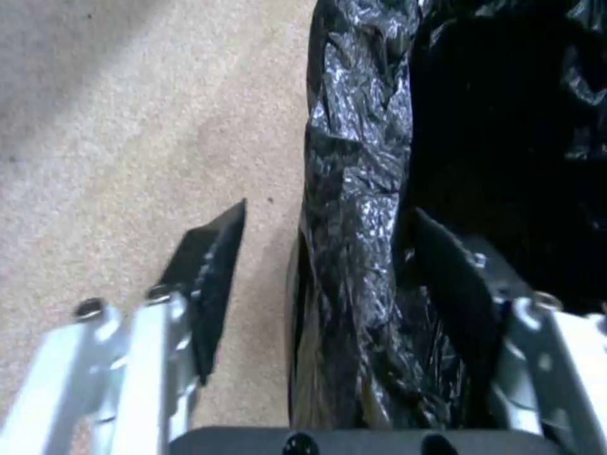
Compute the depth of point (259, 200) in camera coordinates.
approx. 34.4 cm
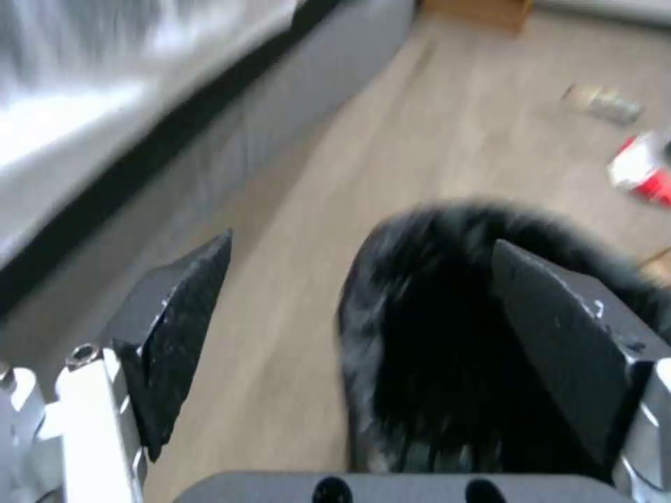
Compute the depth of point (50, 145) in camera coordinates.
approx. 28.1 cm
